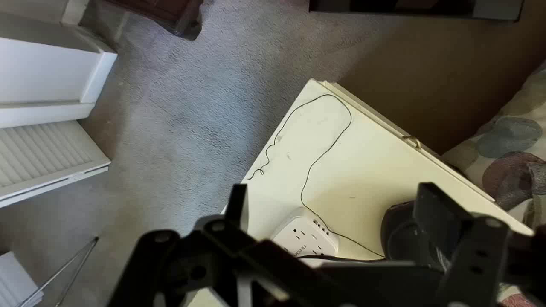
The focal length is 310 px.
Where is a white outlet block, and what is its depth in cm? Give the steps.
Pixel: (302, 235)
Opposite edges: (284, 221), (334, 255)
Size in the image = sqrt((334 - 284)^2 + (255 - 221)^2) = 60 px
Actual size: about 10.2 cm
Depth = focal length * actual size / size in the image = 310 * 10.2 / 60 = 52.7 cm
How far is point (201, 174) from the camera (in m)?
1.346
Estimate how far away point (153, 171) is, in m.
1.405
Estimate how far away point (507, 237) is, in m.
0.108
